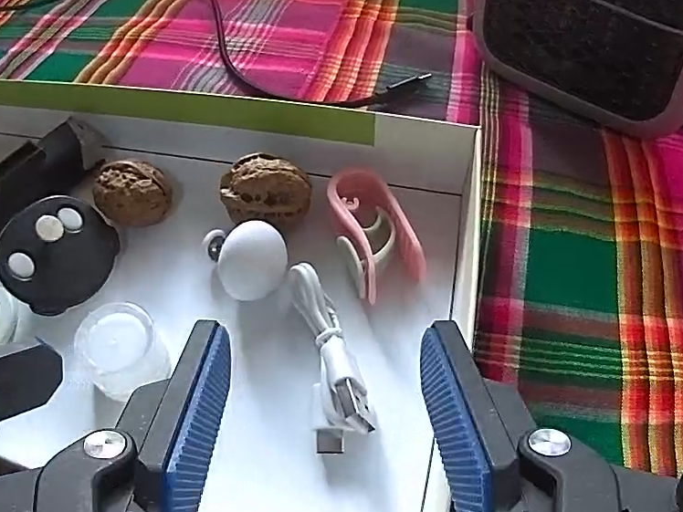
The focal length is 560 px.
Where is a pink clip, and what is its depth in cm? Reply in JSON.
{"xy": [372, 219], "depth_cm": 19.1}
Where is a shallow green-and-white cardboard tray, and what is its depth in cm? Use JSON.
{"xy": [367, 511], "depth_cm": 13.6}
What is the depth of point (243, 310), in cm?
18.2
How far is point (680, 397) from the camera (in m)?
0.150
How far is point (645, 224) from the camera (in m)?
0.200
